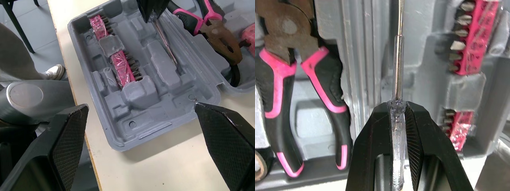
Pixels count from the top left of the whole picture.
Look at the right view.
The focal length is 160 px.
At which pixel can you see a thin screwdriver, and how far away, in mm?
[397, 81], 98 mm

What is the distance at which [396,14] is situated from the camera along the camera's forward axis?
0.094 meters

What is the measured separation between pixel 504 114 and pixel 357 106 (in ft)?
0.420

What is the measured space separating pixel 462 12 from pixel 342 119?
108 mm

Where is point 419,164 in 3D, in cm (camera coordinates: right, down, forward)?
(1.4, 2.6, 6.0)

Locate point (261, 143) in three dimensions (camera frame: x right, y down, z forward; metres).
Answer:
(-0.089, 0.035, 0.113)

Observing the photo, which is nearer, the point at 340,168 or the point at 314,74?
the point at 314,74

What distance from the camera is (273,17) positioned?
0.268ft

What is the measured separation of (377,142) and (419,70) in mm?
73

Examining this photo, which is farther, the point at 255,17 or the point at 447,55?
the point at 447,55

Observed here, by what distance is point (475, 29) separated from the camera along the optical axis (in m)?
0.102

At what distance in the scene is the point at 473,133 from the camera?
162 millimetres

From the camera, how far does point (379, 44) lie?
0.328 ft

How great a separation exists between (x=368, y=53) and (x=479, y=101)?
0.324 feet

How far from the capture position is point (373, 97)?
4.56 inches

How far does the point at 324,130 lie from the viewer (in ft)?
0.407

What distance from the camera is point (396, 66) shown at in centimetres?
9.6

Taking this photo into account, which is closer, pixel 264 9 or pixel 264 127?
pixel 264 9
